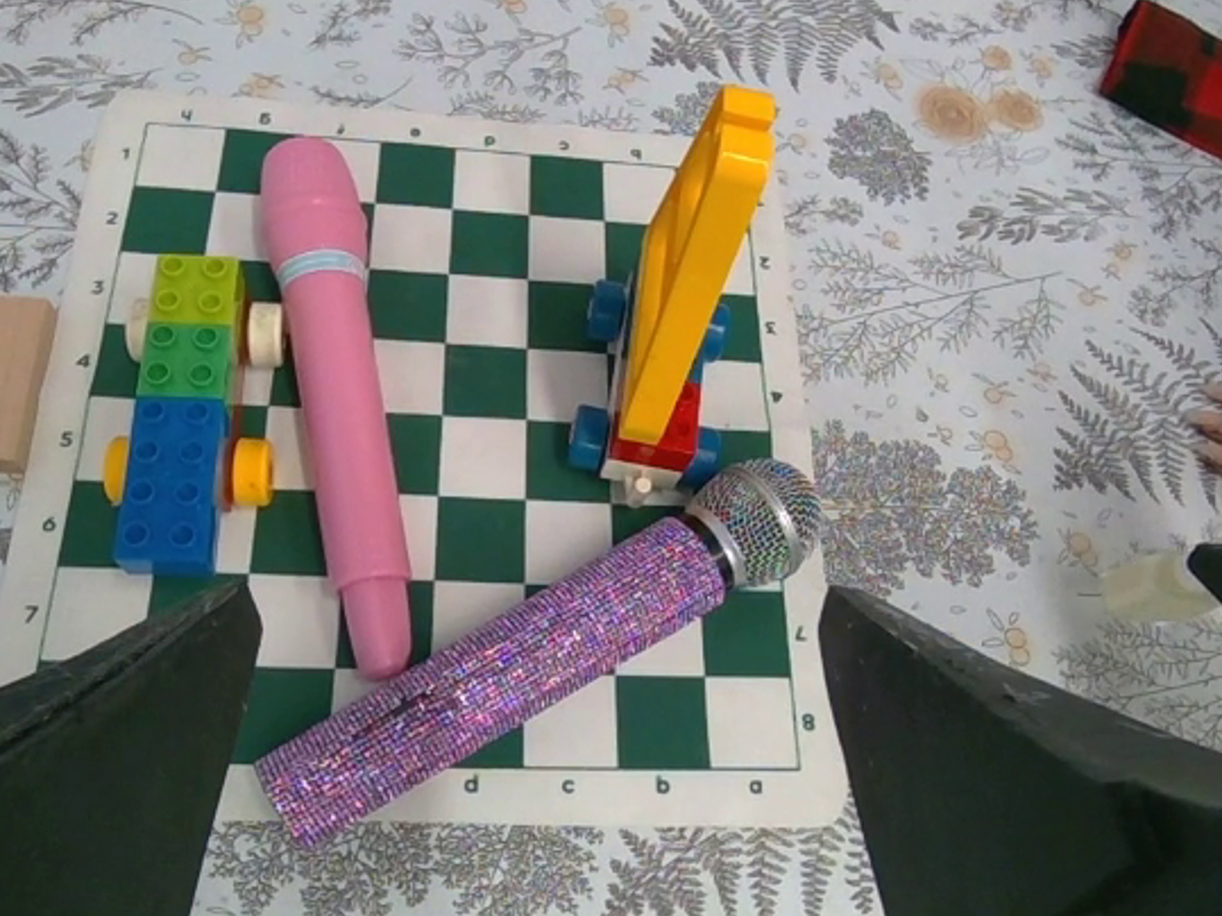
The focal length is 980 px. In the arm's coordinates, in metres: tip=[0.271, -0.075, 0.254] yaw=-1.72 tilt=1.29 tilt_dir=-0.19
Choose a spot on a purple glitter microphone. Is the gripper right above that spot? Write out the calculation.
Purple glitter microphone: pixel (742, 536)
Spot straight below the gripper: (453, 790)
Error right in the picture ~ 0.105 m
Error up in the picture ~ 0.091 m
Picture right, in the arm's axes = (cos(yaw), sin(yaw)) = (cos(-1.72), sin(-1.72)) = (-0.149, -0.989)
Picture up, in the arm's axes = (-sin(yaw), cos(yaw)) = (0.989, -0.149)
Move = error right * picture right + error up * picture up = 0.105 * (-0.149, -0.989) + 0.091 * (0.989, -0.149) = (0.074, -0.117) m
Target = tip + move = (0.271, -0.075) + (0.074, -0.117) = (0.345, -0.192) m
Length of the move = sqrt(0.074**2 + (-0.117)**2) = 0.138 m
Lined up (within 0.02 m)? 0.138 >= 0.02, so no
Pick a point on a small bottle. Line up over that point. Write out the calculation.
Small bottle: pixel (1150, 588)
Spot straight below the gripper: (453, 790)
Error right in the picture ~ 0.302 m
Error up in the picture ~ 0.088 m
Picture right, in the arm's axes = (cos(yaw), sin(yaw)) = (cos(-1.72), sin(-1.72)) = (-0.149, -0.989)
Picture up, in the arm's axes = (-sin(yaw), cos(yaw)) = (0.989, -0.149)
Move = error right * picture right + error up * picture up = 0.302 * (-0.149, -0.989) + 0.088 * (0.989, -0.149) = (0.042, -0.312) m
Target = tip + move = (0.271, -0.075) + (0.042, -0.312) = (0.313, -0.387) m
Length of the move = sqrt(0.042**2 + (-0.312)**2) = 0.315 m
Lined up already (within 0.02 m)? 0.315 >= 0.02, so no
